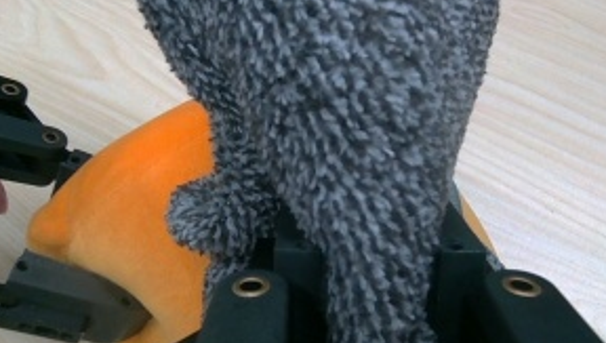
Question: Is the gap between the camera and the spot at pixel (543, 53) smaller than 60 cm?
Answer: yes

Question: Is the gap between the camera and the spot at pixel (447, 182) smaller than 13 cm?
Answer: yes

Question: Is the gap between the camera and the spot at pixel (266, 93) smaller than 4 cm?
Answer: no

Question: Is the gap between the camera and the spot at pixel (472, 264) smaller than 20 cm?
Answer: yes

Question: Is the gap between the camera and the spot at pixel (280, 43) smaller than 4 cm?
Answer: no

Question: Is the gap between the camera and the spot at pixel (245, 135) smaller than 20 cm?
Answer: yes

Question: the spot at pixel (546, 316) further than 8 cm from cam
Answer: no

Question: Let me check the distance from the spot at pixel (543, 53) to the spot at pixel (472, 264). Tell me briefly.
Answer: Somewhere around 25.3 cm.

